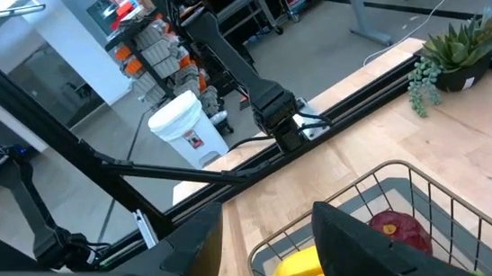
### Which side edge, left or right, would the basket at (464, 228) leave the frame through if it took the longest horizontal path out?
left

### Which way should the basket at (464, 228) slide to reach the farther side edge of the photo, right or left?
left

